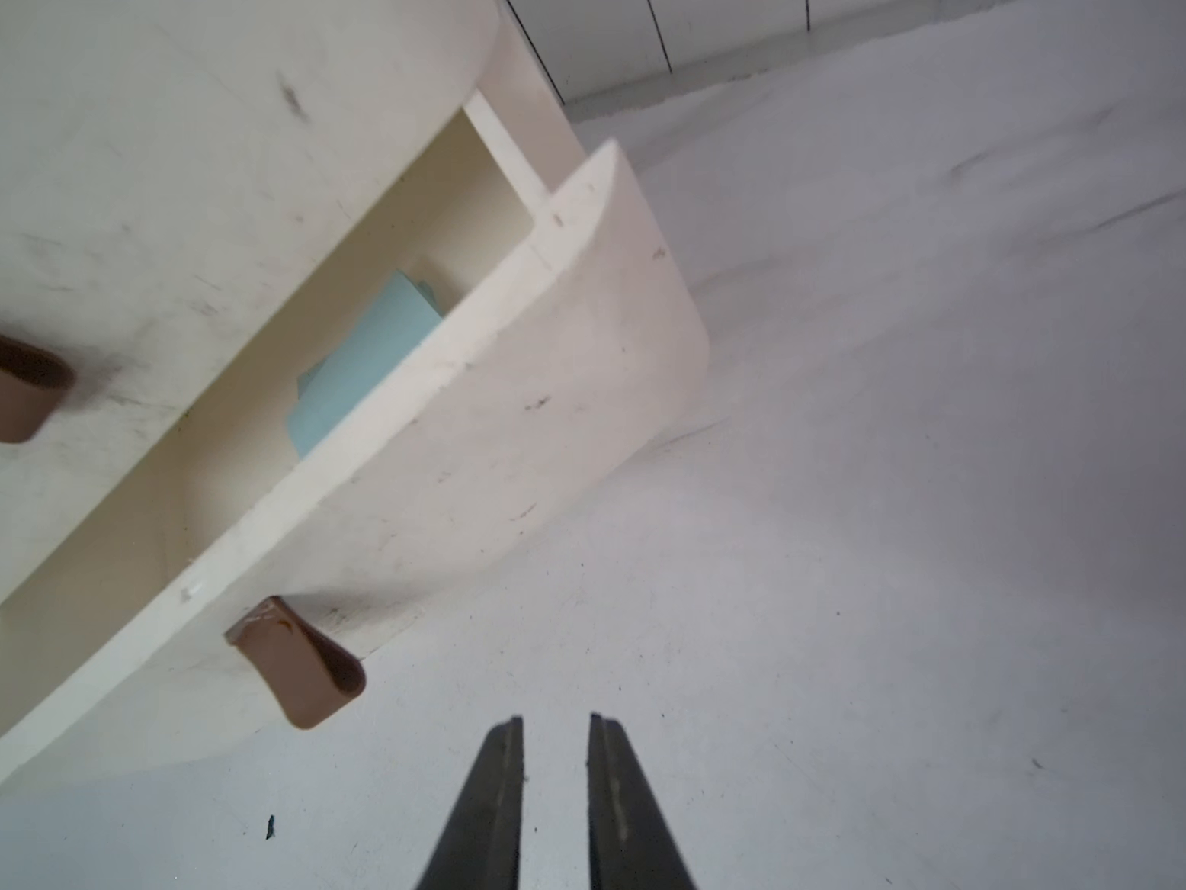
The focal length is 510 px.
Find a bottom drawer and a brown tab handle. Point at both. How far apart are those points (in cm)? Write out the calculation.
Bottom drawer: pixel (560, 364), depth: about 11.5 cm
Brown tab handle: pixel (311, 672), depth: about 13.4 cm
Difference in the image plane: about 9.7 cm
Depth difference = 13.4 - 11.5 = 1.9 cm
Distance = sqrt(difference in the image plane^2 + depth difference^2) = sqrt(9.7^2 + 1.9^2) = 9.9 cm
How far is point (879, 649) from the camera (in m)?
0.179
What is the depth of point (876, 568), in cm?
18.6
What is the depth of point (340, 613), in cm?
15.9
